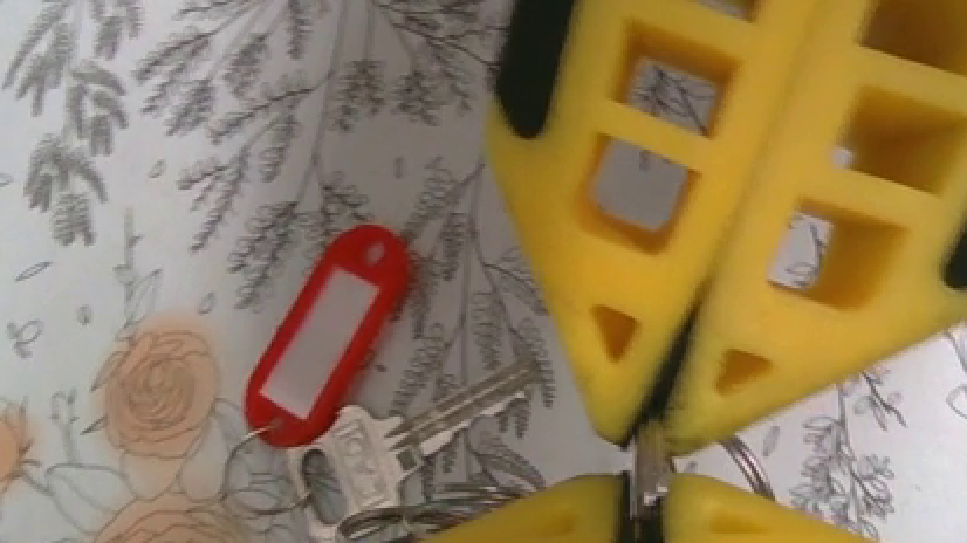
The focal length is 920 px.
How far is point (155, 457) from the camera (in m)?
0.187
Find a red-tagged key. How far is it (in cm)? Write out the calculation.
Location: (326, 335)
Edges: (267, 440), (390, 230)
Size in the image = sqrt((390 - 267)**2 + (440 - 230)**2) = 243 px
Physical size ~ 4.8 cm
Depth = focal length * physical size / size in the image = 920 * 4.8 / 243 = 18.2 cm
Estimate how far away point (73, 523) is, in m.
0.185
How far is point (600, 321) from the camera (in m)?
0.090
